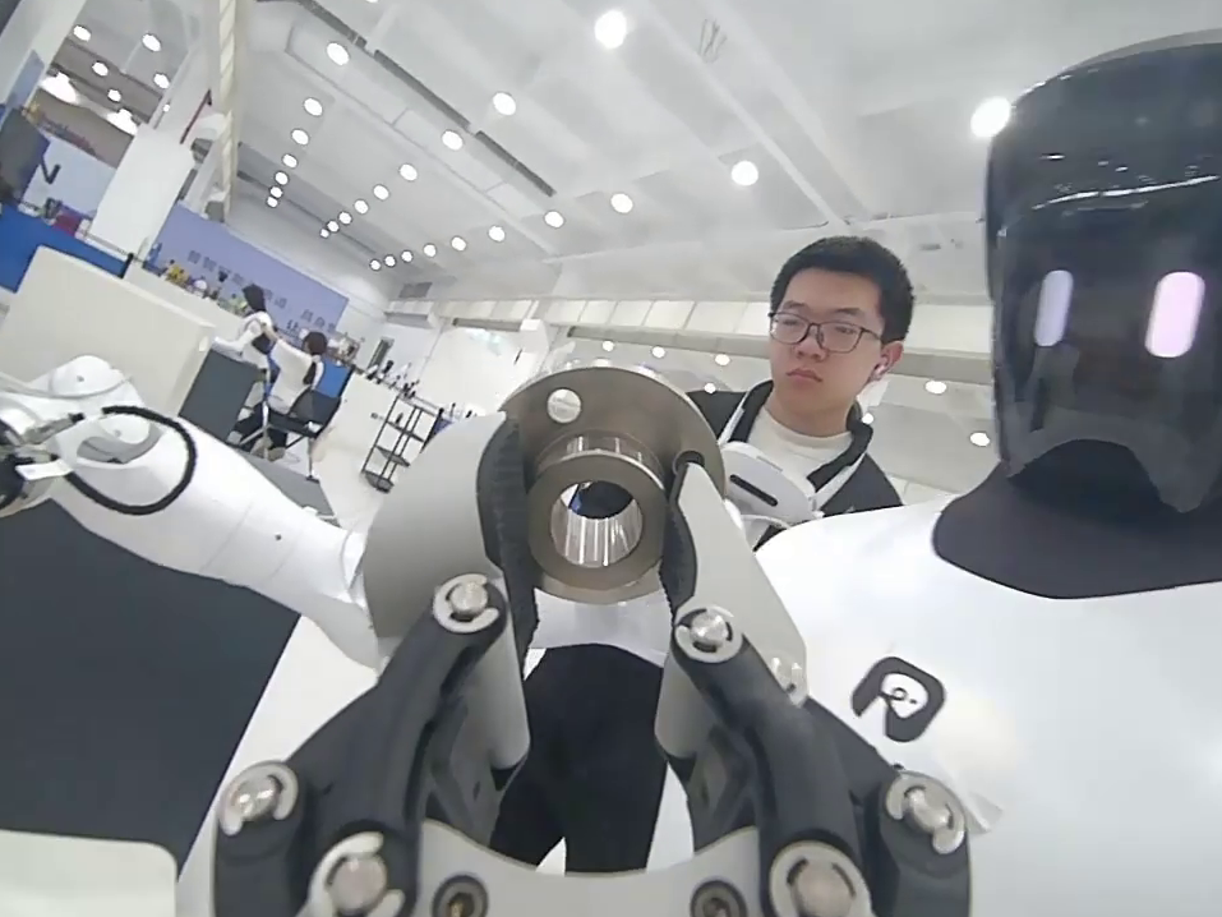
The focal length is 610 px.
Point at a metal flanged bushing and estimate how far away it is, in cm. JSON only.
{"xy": [604, 424], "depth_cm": 13.2}
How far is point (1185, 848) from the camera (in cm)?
17.8
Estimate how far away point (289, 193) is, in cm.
679.7
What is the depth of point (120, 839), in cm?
108.0
